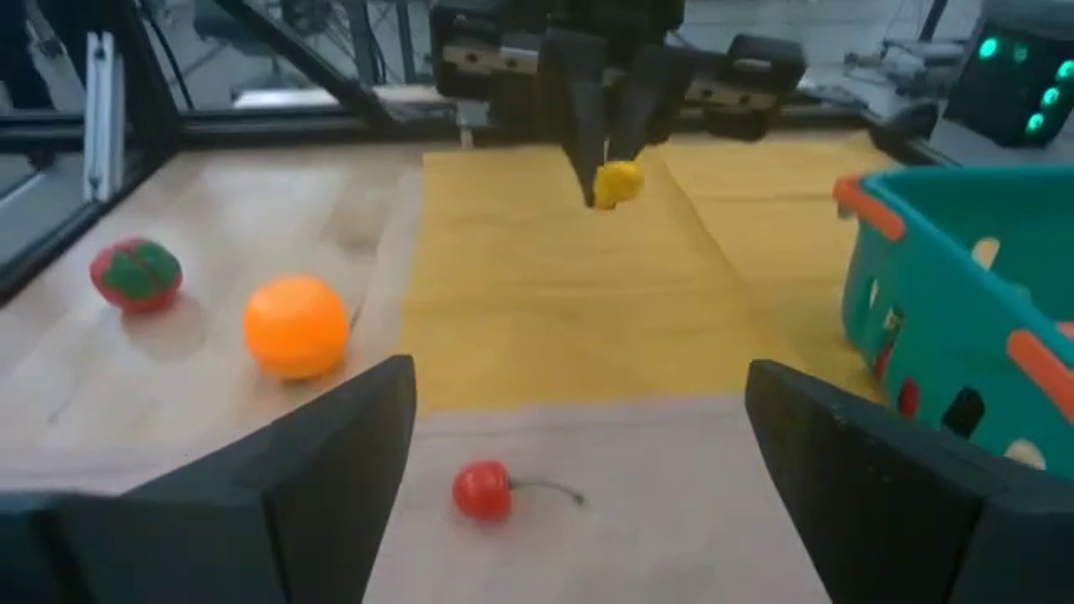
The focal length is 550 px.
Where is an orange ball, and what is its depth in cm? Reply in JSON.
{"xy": [296, 324], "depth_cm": 27.6}
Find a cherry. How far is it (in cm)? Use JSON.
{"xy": [482, 487], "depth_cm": 22.5}
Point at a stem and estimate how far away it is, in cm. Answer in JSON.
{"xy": [568, 492], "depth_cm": 24.4}
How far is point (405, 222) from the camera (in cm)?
42.8
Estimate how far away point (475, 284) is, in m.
0.36
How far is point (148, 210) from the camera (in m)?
0.45
